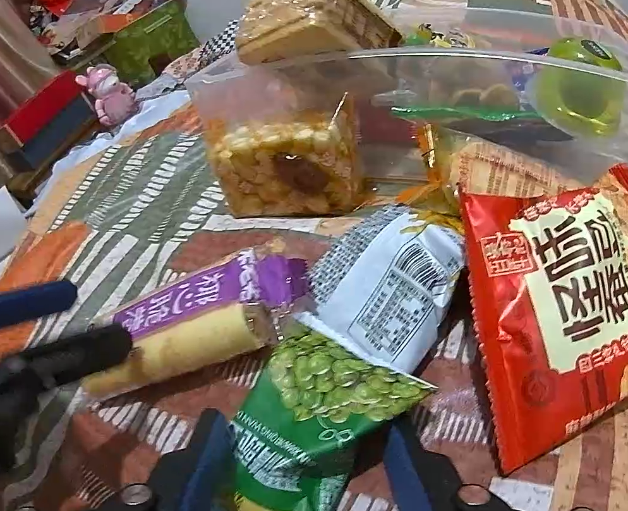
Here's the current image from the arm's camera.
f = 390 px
<question>What is the depth value of the spot at (98, 123)? Round it.</question>
<answer>100 centimetres, roughly.</answer>
<question>Quick one: depth of the spot at (290, 35)? Round it.</question>
<answer>Looks like 15 centimetres.</answer>
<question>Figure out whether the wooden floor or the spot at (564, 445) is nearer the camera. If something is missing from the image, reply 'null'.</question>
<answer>null</answer>
<question>Are the camera and the red cracker bag less than 20 centimetres apart? If something is missing from the image, reply 'null'.</question>
<answer>Yes.</answer>
<question>At which pixel can you see the puffed-rice cake, and how far away, in cm? If something is missing from the image, reply 'null'.</question>
<answer>(286, 166), 18 centimetres</answer>
